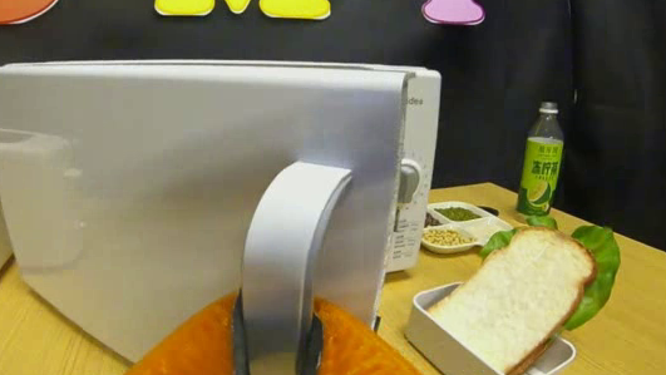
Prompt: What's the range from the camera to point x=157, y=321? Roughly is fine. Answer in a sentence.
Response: Relative to the camera, point x=157, y=321 sits at a depth of 179 mm.

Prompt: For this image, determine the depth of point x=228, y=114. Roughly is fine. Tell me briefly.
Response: By my estimate, point x=228, y=114 is 129 mm from the camera.

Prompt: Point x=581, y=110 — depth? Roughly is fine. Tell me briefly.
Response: Point x=581, y=110 sits 898 mm from the camera.

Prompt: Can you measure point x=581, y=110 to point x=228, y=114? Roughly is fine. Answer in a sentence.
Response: The actual distance between point x=581, y=110 and point x=228, y=114 is close to 1053 mm.

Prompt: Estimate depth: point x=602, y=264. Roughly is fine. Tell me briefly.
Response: Point x=602, y=264 appears at a camera distance of 245 mm.

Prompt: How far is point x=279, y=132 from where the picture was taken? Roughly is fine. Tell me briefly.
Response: In camera coordinates, point x=279, y=132 has a depth of 125 mm.

